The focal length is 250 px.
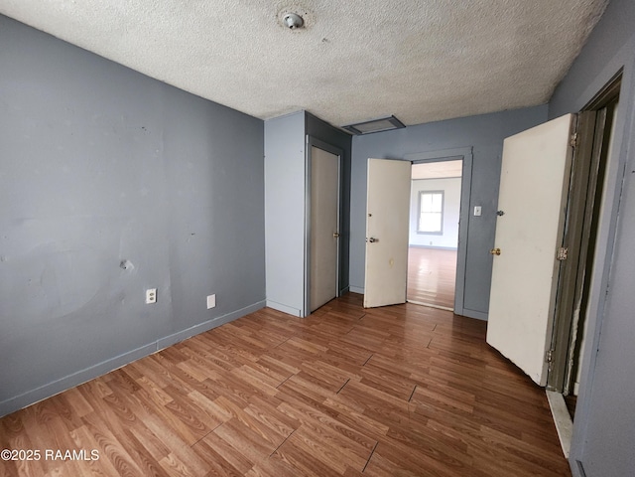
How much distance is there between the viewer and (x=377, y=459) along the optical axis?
1.32 metres

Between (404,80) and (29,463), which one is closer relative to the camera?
(29,463)

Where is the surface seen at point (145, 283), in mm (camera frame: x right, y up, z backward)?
(-1496, -392, -2188)

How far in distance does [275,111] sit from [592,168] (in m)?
2.80

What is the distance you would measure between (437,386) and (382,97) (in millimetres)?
2594

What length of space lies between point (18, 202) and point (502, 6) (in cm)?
302

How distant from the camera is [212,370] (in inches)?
80.7

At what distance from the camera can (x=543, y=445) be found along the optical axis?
1.40 metres

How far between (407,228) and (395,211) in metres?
0.33

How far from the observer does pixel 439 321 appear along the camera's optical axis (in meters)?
2.99

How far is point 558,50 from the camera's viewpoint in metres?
1.68

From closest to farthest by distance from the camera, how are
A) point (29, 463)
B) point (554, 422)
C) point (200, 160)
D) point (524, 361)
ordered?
point (29, 463)
point (554, 422)
point (524, 361)
point (200, 160)

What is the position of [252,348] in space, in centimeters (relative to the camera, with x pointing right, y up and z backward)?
(-61, -104, -238)

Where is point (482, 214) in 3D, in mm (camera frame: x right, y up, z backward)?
(1969, 290, -3000)

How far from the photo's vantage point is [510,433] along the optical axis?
4.85 feet

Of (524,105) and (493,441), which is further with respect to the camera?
(524,105)

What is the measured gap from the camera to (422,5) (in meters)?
1.33

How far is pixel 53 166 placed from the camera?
1.68 m

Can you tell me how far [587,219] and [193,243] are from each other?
3.19 meters

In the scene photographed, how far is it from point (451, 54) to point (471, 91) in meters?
0.79

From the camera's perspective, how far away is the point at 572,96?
6.00 feet

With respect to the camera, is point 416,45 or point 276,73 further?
point 276,73

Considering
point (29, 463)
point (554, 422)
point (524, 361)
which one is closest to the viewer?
point (29, 463)
